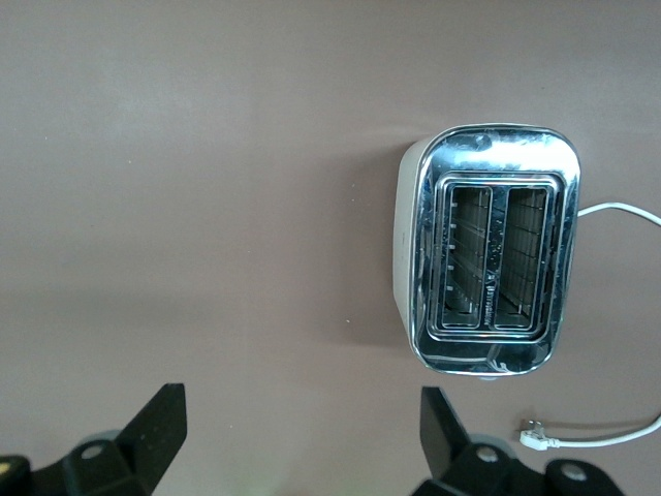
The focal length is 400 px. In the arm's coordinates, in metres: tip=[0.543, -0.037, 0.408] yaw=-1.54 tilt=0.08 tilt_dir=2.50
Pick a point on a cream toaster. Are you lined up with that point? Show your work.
Cream toaster: at (486, 259)
Going straight down, the gripper lands at: (337, 240)
Offset right in the picture ≈ 0.148 m
Offset up in the picture ≈ 0.009 m (as if seen from straight overhead; perspective puts the point's pixel below the landing spot)
Picture right, in the arm's axes = (cos(yaw), sin(yaw)) = (cos(-1.54), sin(-1.54)) = (0.031, -1.000)
Picture up, in the arm's axes = (-sin(yaw), cos(yaw)) = (1.000, 0.031)
Move = offset right * picture right + offset up * picture up = 0.148 * (0.031, -1.000) + 0.009 * (1.000, 0.031) = (0.014, -0.148) m
New position = tip + move = (0.543, -0.037) + (0.014, -0.148) = (0.557, -0.185) m
Length of the move = sqrt(0.014^2 + (-0.148)^2) = 0.149 m
Lined up (within 0.02 m)? 0.149 >= 0.02, so no
